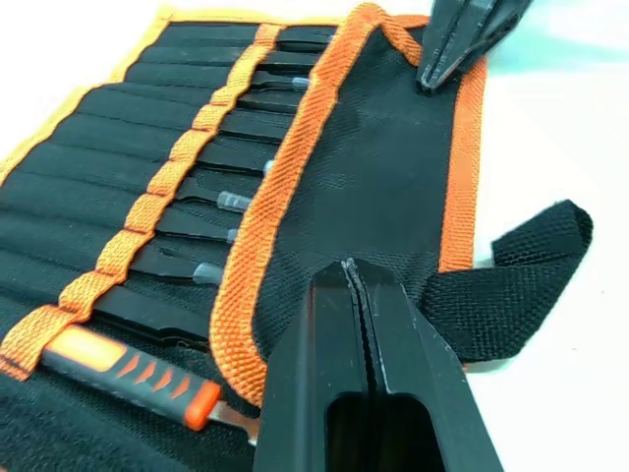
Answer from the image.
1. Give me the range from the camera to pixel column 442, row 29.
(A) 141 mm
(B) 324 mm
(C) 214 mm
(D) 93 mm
A
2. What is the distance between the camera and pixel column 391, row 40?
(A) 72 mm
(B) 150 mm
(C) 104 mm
B
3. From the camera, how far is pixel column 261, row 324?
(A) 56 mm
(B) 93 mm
B
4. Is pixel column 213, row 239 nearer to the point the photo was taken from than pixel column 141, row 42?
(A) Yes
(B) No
A
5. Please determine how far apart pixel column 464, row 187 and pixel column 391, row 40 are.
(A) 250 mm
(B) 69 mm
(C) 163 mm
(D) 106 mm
B
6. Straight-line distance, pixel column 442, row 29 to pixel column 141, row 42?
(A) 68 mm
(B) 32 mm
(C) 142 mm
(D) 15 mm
C
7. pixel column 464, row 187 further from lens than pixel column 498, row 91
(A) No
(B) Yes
A
